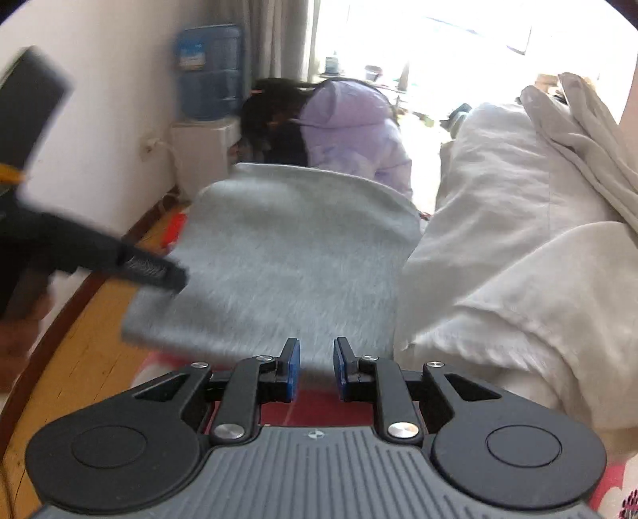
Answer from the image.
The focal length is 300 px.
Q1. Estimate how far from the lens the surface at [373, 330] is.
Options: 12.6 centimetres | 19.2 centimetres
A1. 19.2 centimetres

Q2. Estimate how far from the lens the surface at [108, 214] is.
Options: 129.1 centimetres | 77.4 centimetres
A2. 77.4 centimetres

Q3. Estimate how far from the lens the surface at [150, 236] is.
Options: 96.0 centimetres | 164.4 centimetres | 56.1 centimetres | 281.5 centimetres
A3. 96.0 centimetres

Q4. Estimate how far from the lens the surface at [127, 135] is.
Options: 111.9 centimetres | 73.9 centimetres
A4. 73.9 centimetres

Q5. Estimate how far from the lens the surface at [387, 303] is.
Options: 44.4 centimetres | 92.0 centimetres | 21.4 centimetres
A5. 21.4 centimetres

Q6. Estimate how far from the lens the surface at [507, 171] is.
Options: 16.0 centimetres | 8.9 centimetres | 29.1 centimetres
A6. 16.0 centimetres

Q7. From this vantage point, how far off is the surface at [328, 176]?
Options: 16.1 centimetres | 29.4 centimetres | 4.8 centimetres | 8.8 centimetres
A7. 29.4 centimetres

